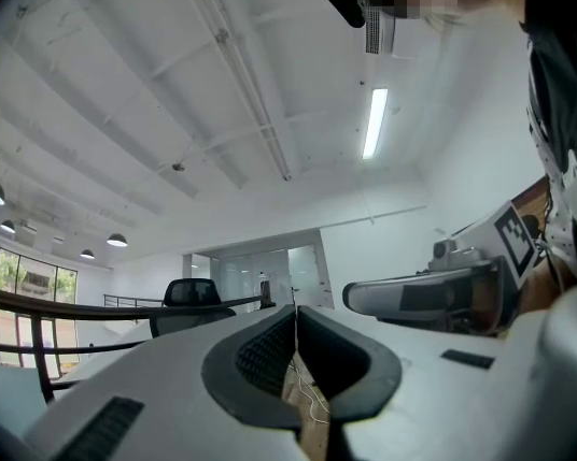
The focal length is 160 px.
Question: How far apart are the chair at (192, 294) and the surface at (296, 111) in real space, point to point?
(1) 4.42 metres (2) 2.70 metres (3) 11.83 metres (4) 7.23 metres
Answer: 2

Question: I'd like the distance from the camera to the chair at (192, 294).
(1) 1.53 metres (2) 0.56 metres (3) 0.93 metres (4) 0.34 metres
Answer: 3

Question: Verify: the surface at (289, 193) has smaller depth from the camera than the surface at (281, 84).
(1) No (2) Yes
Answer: 1

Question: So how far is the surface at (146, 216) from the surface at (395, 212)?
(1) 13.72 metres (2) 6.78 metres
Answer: 2

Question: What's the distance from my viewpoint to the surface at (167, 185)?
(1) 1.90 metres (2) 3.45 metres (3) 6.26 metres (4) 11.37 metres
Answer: 2

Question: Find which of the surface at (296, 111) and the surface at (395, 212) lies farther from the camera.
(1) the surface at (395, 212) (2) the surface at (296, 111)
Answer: 1

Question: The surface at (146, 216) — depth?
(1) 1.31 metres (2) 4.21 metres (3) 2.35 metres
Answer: 2

